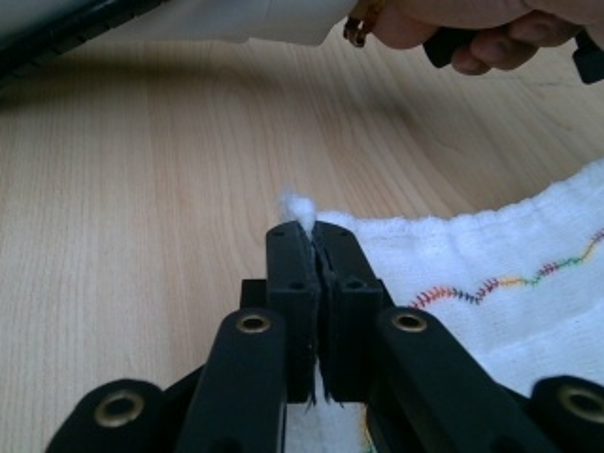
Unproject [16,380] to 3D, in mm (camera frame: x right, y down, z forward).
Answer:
(-96, 52, 130)

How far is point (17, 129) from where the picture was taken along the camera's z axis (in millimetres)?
185

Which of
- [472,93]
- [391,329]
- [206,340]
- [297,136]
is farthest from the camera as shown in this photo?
[472,93]

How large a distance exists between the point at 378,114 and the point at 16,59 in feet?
0.627

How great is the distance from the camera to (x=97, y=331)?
0.145 metres

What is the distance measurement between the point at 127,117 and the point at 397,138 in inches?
5.91

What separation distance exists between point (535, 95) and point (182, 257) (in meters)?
0.276

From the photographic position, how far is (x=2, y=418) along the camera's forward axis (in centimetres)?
12.4

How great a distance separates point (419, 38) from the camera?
200mm

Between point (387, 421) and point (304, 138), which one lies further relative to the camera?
point (304, 138)

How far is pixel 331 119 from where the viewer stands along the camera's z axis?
24.0 centimetres

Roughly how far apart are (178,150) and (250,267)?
0.239 ft

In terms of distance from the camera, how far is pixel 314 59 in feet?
0.887

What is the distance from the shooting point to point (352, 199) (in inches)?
8.25

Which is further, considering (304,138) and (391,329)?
(304,138)

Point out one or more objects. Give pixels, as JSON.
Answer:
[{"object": "cloth", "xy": [553, 312]}]

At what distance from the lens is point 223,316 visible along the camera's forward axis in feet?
0.526

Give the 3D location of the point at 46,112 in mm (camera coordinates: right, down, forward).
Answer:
(-127, -57, 195)
